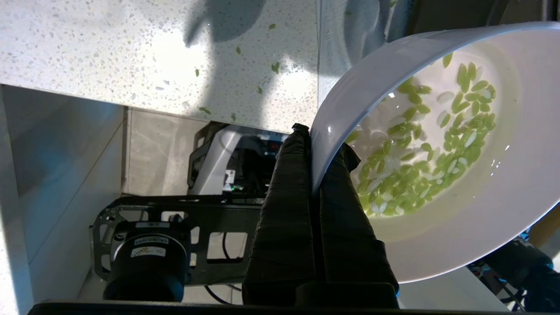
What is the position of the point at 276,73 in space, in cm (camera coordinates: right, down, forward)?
(-0.5, -10.9, 35.4)

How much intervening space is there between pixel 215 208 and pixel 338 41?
0.275m

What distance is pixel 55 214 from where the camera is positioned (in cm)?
59.2

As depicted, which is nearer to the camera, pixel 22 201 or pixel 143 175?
pixel 22 201

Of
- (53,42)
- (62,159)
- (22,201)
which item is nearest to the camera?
(53,42)

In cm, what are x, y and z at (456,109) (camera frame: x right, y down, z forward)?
(10.0, -2.9, 16.0)

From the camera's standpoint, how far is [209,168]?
3.750ft

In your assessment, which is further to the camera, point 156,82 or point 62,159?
point 62,159

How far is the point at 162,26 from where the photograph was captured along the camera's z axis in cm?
30.3

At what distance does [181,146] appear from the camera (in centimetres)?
137.4

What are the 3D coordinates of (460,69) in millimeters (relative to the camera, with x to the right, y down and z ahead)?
(93, -47, 146)

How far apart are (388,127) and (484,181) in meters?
0.080

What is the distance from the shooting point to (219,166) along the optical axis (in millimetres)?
1146

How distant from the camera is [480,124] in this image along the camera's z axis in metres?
0.167

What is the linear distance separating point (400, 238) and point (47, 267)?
0.708m

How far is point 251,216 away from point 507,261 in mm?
520

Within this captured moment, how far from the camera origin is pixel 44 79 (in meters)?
0.303

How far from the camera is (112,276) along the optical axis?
1.114 ft

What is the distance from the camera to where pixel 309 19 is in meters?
0.331

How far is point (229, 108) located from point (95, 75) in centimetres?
15.3

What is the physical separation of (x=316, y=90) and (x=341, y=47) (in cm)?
6.1

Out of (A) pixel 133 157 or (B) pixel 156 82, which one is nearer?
(B) pixel 156 82

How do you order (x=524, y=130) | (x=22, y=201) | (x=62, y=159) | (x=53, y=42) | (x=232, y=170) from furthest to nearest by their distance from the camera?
(x=232, y=170)
(x=62, y=159)
(x=22, y=201)
(x=53, y=42)
(x=524, y=130)
